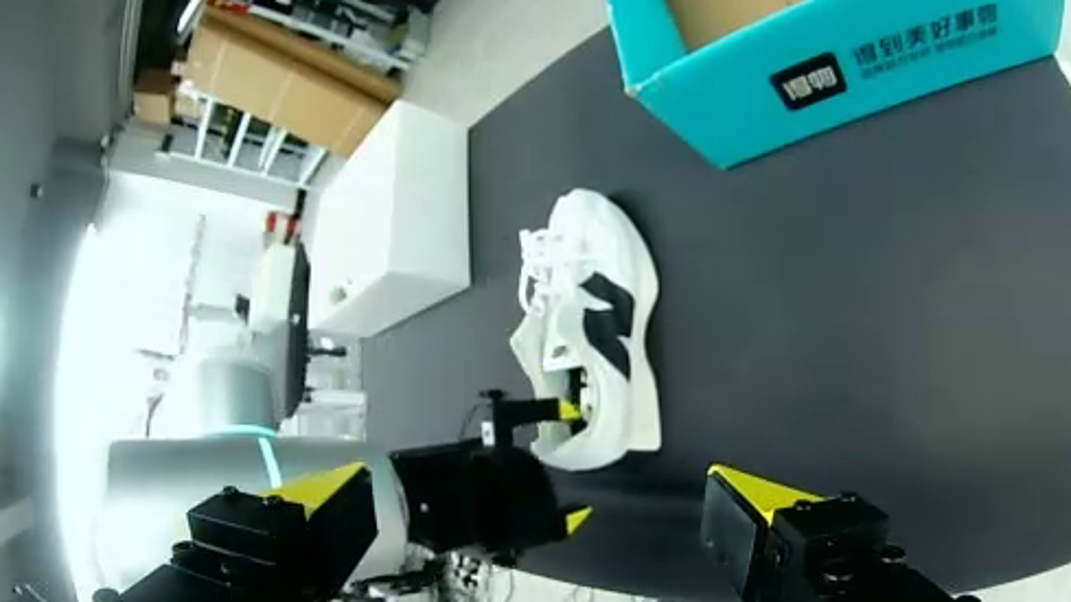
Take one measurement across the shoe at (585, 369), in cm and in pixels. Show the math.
True size ≈ 27.8 cm
Opposite edges: (582, 191), (587, 469)
Apparent size = √((587 - 582)² + (469 - 191)²) = 278 px
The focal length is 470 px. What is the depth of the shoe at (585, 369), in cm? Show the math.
Depth = focal length · true size / apparent size = 470 · 27.8 / 278 = 47.0 cm
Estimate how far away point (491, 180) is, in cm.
69.5
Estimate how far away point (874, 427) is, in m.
0.285
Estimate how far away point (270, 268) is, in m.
1.663
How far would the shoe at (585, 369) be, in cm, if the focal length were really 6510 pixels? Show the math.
Depth = focal length · true size / apparent size = 6510 · 27.8 / 278 = 651.0 cm
